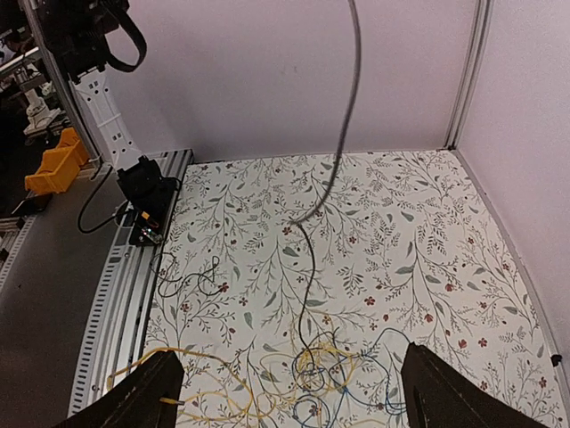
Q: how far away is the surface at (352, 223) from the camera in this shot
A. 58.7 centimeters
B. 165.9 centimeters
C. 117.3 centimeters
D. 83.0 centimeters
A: A.
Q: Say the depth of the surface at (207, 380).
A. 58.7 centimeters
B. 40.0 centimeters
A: B.
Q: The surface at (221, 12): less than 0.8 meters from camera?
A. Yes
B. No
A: A.
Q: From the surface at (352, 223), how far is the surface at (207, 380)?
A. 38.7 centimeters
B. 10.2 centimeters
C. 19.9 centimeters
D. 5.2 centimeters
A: A.
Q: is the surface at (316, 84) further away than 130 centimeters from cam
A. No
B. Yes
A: A.
